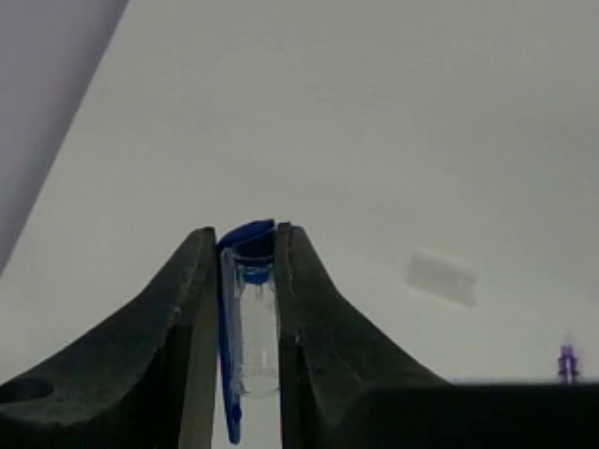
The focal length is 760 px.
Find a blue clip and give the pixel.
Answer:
[229, 346]

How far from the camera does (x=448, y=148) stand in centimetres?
43.6

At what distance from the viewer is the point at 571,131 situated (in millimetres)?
391

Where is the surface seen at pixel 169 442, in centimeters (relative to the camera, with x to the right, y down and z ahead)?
(-1.3, 2.2, 7.9)

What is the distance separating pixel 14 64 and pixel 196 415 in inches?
26.41

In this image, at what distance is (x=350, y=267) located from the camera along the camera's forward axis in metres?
0.451

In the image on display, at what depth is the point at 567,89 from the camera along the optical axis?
0.401 meters

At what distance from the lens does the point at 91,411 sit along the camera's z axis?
66mm

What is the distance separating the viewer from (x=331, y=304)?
10.4 cm

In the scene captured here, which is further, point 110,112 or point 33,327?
point 110,112

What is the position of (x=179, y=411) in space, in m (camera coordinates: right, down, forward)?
(-0.013, 0.020, 0.084)

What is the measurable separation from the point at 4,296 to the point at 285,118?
0.330 meters

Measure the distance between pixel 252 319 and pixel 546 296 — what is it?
25.5 centimetres

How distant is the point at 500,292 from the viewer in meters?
0.387

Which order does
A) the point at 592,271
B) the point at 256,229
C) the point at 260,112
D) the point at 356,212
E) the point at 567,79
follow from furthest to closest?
1. the point at 260,112
2. the point at 356,212
3. the point at 567,79
4. the point at 592,271
5. the point at 256,229

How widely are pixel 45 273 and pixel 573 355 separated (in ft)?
1.503

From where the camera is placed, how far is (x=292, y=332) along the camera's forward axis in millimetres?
94

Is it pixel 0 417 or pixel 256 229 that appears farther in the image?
pixel 256 229
